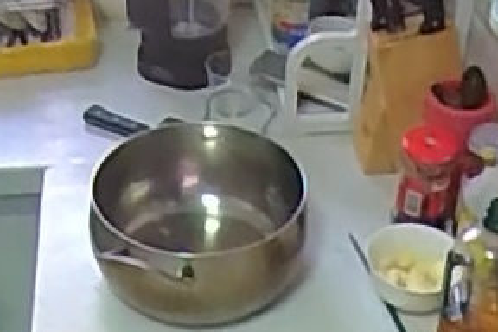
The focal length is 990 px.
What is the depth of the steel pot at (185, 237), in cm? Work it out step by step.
Edge pixels: (88, 225), (306, 225)
Physical size ≈ 25.9 cm
Size in the image = 306 - 88 = 218 px
Distance = focal length · physical size / size in the image = 990 · 25.9 / 218 = 117.6 cm
